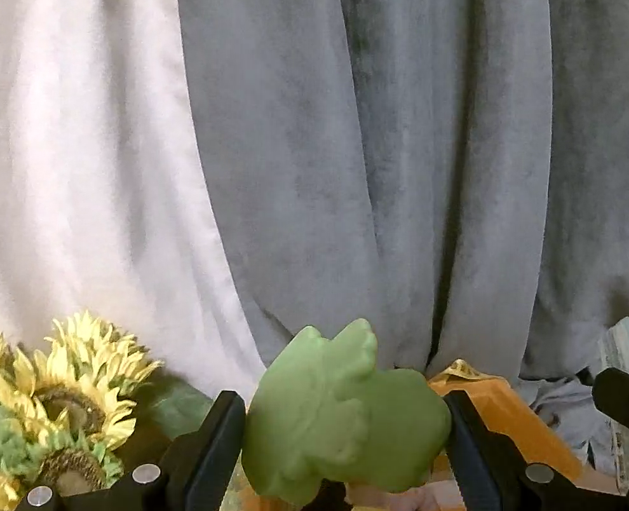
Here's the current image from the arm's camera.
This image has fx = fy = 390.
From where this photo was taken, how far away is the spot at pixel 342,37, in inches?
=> The spot at pixel 342,37 sits about 10.8 inches away.
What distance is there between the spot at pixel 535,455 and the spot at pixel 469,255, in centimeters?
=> Roughly 20.9 centimeters.
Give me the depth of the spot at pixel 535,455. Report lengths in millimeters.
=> Maybe 292 millimeters.
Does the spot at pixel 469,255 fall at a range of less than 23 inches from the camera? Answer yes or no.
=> yes
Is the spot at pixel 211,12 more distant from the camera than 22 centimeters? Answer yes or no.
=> yes
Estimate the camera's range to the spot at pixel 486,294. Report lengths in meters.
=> Maybe 0.365 meters.
